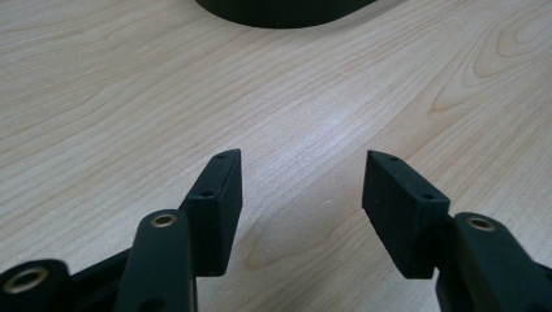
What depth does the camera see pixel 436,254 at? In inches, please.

2.8 inches

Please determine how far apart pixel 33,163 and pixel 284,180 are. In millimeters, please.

123 millimeters

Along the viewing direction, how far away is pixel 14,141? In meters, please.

0.143 meters

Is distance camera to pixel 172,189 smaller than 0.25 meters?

yes

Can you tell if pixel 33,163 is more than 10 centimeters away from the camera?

yes

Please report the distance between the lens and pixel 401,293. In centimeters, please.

10.7 centimeters

